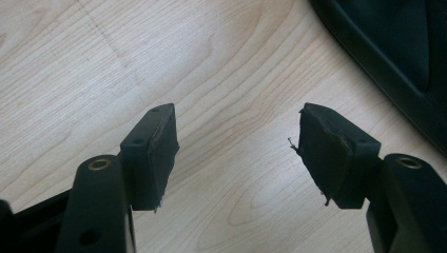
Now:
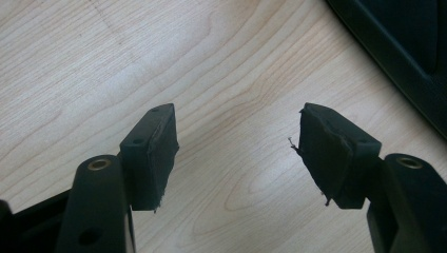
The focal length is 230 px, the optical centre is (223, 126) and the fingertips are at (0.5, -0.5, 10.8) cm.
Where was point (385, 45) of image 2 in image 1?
[379, 64]
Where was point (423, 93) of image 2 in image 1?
[418, 109]
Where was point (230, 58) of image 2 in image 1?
[230, 78]
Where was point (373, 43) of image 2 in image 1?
[368, 61]
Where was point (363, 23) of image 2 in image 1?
[358, 42]
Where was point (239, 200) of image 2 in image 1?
[242, 215]
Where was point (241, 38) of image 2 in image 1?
[241, 58]
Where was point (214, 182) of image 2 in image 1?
[217, 198]
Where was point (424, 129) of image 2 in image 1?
[420, 142]
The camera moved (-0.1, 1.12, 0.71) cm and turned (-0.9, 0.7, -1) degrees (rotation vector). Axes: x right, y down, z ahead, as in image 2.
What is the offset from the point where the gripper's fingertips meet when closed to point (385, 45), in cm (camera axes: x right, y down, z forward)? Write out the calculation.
Match in image 1: (379, 64)
Lens distortion: small
With the camera's turn undone = (379, 64) rotated by (0.9, -0.7, 1) degrees = (377, 63)
Shift in y = 63 − 45 = 18 px
Pixels from centre = 63 − 126 = -63 px
Depth = (focal length × move down − pixels from centre × move ahead) ÷ shift = (230 × 1.12 − (-63) × 0.71) ÷ 18 = (257.6 − (-44.73)) ÷ 18 = 302.33 ÷ 18 = 16.8 cm
Right of the camera ≈ 12.0 cm
Down from the camera ≈ -6.0 cm
From the fingertips = (right, down, depth) − fingertips = (12.0, -6.0, 16.8) − (0.5, -0.5, 10.8) = (11.5, -5.5, 6.0) cm
Would the fingertips close on that exact spot? no
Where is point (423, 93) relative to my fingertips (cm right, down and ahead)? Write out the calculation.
Match in image 1: (418, 109)
Lens distortion: small
With the camera's turn undone = (418, 109) rotated by (0.9, -0.7, 1) degrees = (414, 109)
Shift in y = 109 − 93 = 16 px
Pixels from centre = 109 − 126 = -17 px
Depth = (focal length × move down − pixels from centre × move ahead) ÷ shift = (230 × 1.12 − (-17) × 0.71) ÷ 16 = (257.6 − (-12.07)) ÷ 16 = 269.67 ÷ 16 = 16.9 cm
Right of the camera ≈ 14.9 cm
Down from the camera ≈ -2.5 cm
From the fingertips = (right, down, depth) − fingertips = (14.9, -2.5, 16.9) − (0.5, -0.5, 10.8) = (14.4, -2.0, 6.1) cm
Would the fingertips close on that exact spot? no
